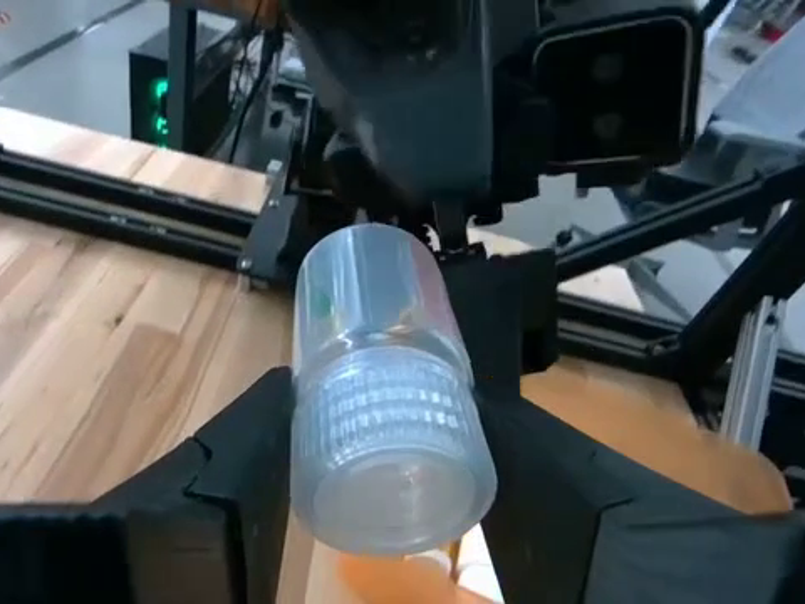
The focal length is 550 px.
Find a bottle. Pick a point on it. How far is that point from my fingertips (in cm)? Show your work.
Where the fingertips would meet: pixel (386, 401), depth ≈ 11.0 cm
Bottle: pixel (381, 403), depth ≈ 8.4 cm
Forward = object depth − fingertip depth = 8.4 − 11.0 = -2.6 cm
Right of the fingertips ≈ -0.3 cm
Down from the fingertips ≈ -0.4 cm
Distance = √(forward² + right² + down²) = √((-2.6)² + (-0.3)² + (-0.4)²) = 2.6 cm
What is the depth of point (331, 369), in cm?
9.3
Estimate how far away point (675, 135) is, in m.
0.17
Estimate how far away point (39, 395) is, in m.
0.36
